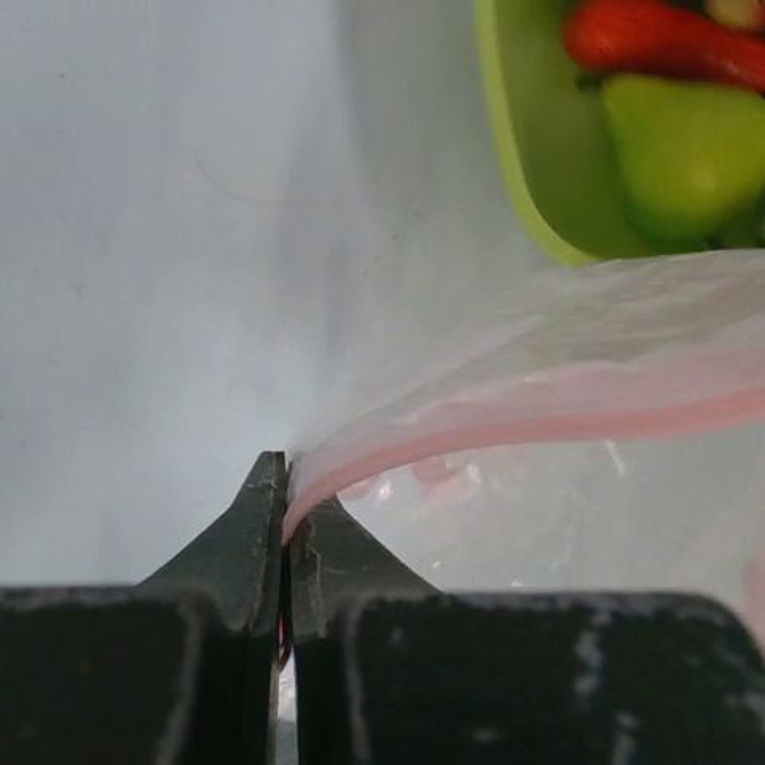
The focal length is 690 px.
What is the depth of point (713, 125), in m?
0.326
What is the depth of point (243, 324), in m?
0.403
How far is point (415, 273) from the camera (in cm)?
39.3
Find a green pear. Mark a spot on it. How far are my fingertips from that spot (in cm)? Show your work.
Where the fingertips would meet: pixel (290, 471), depth ≈ 14.9 cm
Green pear: pixel (694, 131), depth ≈ 32.8 cm
Forward = object depth − fingertip depth = 32.8 − 14.9 = 17.9 cm
Right of the fingertips ≈ 19.2 cm
Down from the fingertips ≈ -14.0 cm
Straight-line distance = √(forward² + right² + down²) = √(17.9² + 19.2² + (-14.0)²) = 29.7 cm
